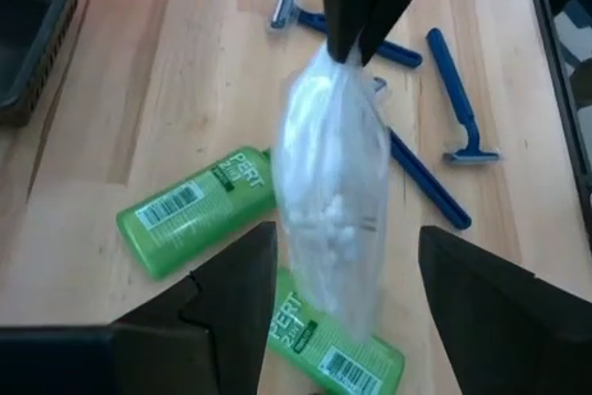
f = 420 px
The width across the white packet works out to 0.033 meters.
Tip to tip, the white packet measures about 0.074 meters.
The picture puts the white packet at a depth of 0.118 meters.
